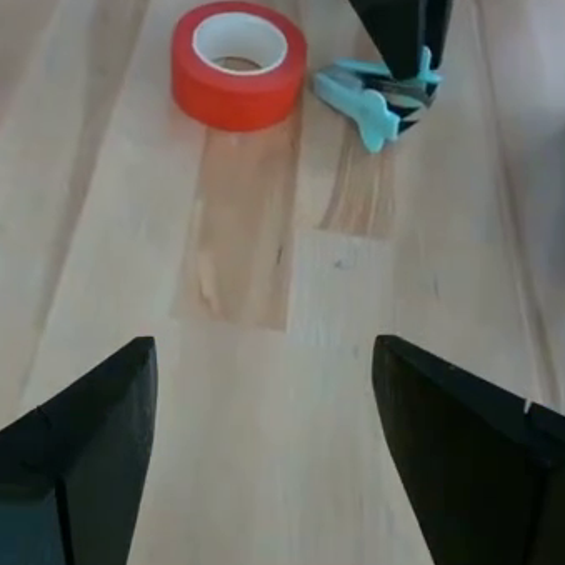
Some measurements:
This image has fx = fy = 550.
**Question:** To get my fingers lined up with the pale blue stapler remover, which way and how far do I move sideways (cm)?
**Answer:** 5.5 centimeters right.

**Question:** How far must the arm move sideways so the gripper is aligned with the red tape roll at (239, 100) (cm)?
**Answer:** 0.6 centimeters left.

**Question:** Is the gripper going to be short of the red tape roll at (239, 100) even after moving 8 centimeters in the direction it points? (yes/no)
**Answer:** Yes.

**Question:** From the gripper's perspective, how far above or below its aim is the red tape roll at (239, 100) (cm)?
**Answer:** 4.4 centimeters up.

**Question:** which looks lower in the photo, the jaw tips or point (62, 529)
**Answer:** Point (62, 529).

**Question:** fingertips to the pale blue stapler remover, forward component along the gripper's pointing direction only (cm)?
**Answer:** Approximately 15.2 centimeters.

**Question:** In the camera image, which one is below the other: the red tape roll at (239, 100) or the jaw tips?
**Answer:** The jaw tips.

